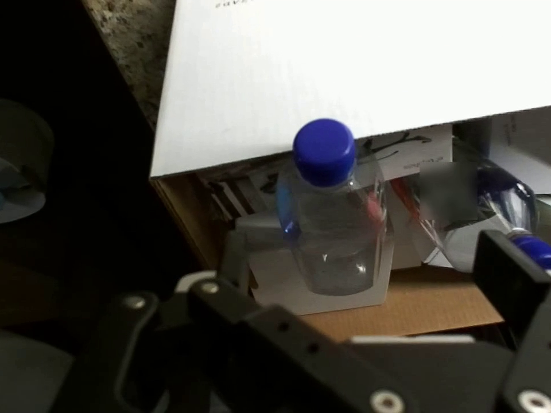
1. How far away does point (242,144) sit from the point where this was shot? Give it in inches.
Maybe 9.7 inches.
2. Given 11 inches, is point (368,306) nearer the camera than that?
No.
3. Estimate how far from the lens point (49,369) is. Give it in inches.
Roughly 80.6 inches from the viewpoint.
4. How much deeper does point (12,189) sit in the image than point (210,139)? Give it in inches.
Just about 58.3 inches.
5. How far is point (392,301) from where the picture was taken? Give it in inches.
Its depth is about 19.1 inches.
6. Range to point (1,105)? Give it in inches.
It's 64.7 inches away.
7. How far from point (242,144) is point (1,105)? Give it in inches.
approx 69.7 inches
